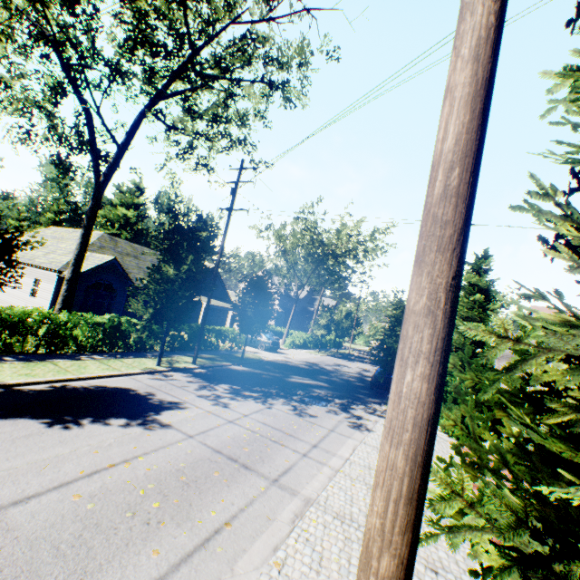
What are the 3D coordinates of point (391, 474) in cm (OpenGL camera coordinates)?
(43, -78, -122)

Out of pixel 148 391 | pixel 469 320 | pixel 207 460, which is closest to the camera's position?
pixel 207 460

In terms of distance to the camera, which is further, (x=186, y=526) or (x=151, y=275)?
(x=151, y=275)

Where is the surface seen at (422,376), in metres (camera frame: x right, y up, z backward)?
(0.56, -0.37, -1.23)

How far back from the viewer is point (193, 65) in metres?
14.3

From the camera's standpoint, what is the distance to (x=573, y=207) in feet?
10.5

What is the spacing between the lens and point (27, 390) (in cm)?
863

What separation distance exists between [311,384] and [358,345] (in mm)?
59905

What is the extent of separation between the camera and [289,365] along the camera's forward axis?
22.6m

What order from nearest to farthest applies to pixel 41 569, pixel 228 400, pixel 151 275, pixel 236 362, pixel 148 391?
pixel 41 569
pixel 148 391
pixel 228 400
pixel 151 275
pixel 236 362

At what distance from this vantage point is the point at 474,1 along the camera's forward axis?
55.8 inches

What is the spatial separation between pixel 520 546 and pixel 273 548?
13.2ft

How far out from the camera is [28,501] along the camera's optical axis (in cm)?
465

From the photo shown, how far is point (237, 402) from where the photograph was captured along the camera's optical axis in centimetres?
1149

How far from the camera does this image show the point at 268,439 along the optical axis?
8.79m

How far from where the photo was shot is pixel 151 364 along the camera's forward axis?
13930 mm

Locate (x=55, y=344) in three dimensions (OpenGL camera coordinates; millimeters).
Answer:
(-9927, -2323, -12289)

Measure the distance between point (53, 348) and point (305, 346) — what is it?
2816cm

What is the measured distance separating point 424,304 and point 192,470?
23.0 feet

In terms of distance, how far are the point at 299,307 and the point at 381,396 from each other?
52.0m

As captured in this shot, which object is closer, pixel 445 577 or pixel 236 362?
pixel 445 577

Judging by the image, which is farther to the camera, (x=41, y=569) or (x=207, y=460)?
(x=207, y=460)

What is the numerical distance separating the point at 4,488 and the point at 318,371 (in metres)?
19.7
